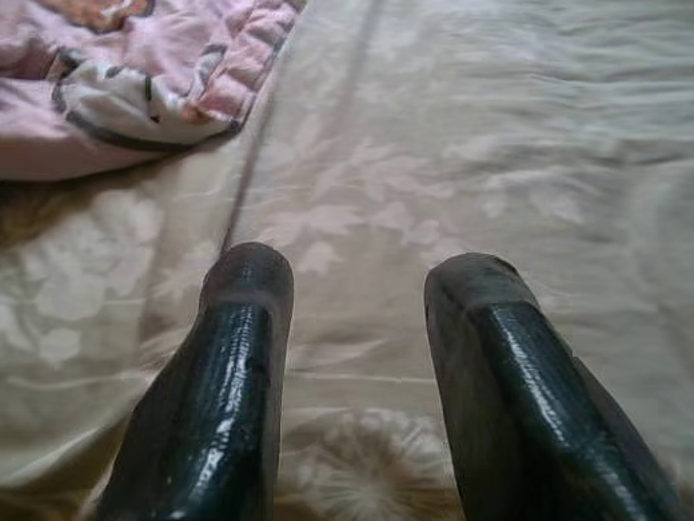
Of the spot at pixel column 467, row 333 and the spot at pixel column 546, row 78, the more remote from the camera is the spot at pixel column 546, row 78.
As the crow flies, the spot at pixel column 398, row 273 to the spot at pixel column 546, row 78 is twenty-six centimetres.
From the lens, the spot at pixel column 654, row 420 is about thirty centimetres away.
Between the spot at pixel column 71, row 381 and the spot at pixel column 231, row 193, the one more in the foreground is the spot at pixel column 71, row 381.
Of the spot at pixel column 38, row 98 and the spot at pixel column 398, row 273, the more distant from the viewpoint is the spot at pixel column 38, row 98.
